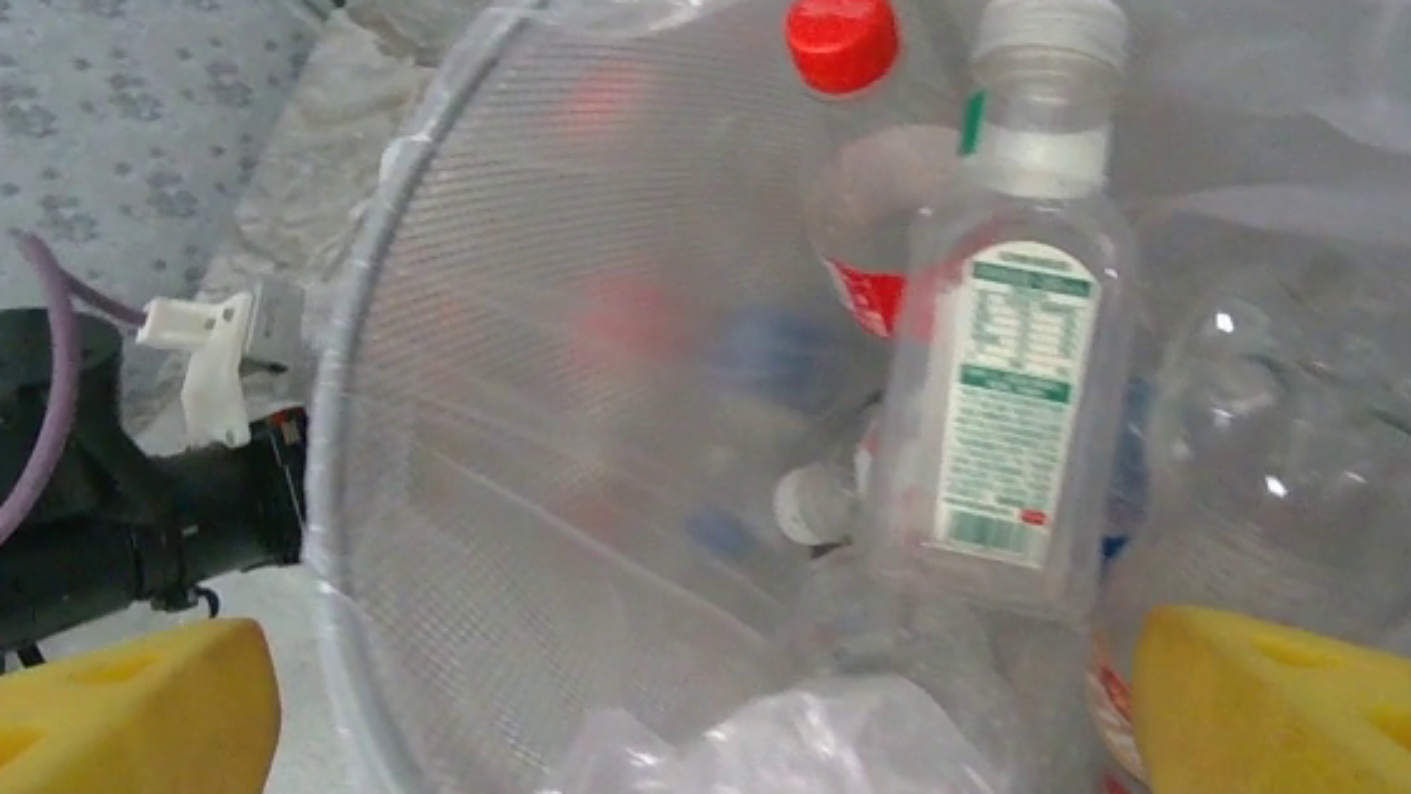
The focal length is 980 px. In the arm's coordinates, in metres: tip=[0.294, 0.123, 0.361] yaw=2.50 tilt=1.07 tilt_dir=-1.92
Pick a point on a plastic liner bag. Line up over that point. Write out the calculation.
Plastic liner bag: pixel (817, 792)
Spot straight below the gripper: (909, 738)
Error right in the image ≈ -0.013 m
Error up in the image ≈ -0.007 m
Image right, in the arm's axes = (cos(yaw), sin(yaw)) = (cos(2.50), sin(2.50)) = (-0.801, 0.598)
Image up, in the arm's axes = (-sin(yaw), cos(yaw)) = (-0.598, -0.801)
Move = error right × image right + error up × image up = -0.013 × (-0.801, 0.598) + (-0.007) × (-0.598, -0.801) = (0.015, -0.002) m
Goal = tip + move = (0.294, 0.123) + (0.015, -0.002) = (0.309, 0.121) m
Distance to move = √(0.015² + (-0.002)²) = 0.015 m
Lined up already (within 0.02 m)? 0.015 < 0.02, so yes
